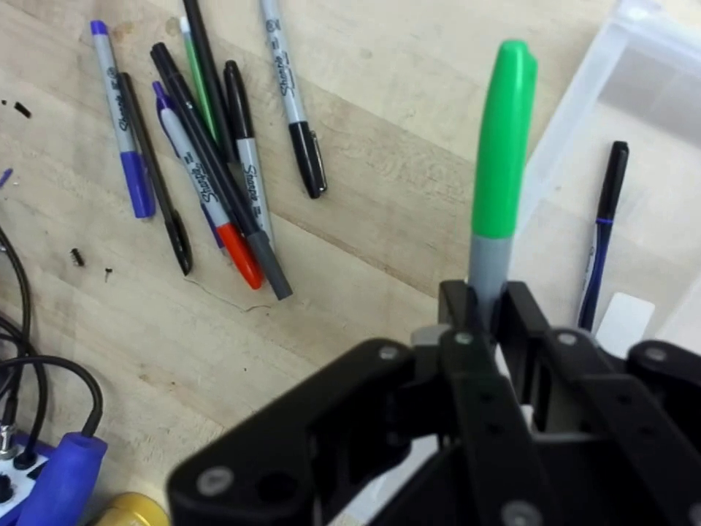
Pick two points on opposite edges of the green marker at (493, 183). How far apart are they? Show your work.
True size ≈ 1.2 cm
Edge pixels: (475, 181), (520, 187)
Apparent size = √((520 - 475)² + (187 - 181)²) = 45 px
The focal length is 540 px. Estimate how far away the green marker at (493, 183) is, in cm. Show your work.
Depth = focal length · true size / apparent size = 540 · 1.2 / 45 = 14.4 cm
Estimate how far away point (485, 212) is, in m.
0.151
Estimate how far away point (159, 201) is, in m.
0.393
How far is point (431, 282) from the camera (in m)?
0.365
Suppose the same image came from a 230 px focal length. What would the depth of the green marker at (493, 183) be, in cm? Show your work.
Depth = focal length · true size / apparent size = 230 · 1.2 / 45 = 6.1 cm
